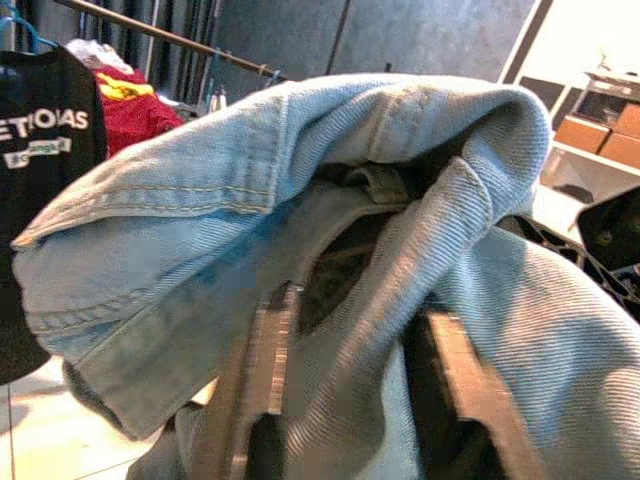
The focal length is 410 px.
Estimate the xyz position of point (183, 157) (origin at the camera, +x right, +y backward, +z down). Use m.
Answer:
(-0.037, -0.108, -0.021)

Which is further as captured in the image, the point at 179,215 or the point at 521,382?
the point at 179,215

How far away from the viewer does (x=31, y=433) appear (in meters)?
0.882

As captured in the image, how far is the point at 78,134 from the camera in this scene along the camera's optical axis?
787mm

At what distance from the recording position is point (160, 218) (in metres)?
0.111

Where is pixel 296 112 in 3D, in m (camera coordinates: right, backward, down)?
(-0.007, -0.103, -0.032)

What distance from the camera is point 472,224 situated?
8.5cm

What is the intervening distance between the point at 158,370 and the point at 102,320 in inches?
1.20

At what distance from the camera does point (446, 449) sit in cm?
6.9

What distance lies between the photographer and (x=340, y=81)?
10.7cm

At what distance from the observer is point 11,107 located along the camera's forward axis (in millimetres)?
669

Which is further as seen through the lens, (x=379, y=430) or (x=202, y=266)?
(x=202, y=266)

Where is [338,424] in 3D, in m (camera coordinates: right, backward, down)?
(0.003, -0.087, 0.040)

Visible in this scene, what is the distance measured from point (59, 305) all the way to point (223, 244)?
63 millimetres

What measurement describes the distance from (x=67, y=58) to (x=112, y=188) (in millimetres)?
825

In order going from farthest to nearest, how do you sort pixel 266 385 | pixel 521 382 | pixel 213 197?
1. pixel 213 197
2. pixel 521 382
3. pixel 266 385

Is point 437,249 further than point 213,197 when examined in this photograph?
No

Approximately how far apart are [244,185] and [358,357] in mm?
55

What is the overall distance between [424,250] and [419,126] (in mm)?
32

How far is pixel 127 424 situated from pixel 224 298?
0.059m

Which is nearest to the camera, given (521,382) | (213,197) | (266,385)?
(266,385)

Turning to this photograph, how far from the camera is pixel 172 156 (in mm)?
108

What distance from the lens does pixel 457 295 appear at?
0.094 meters
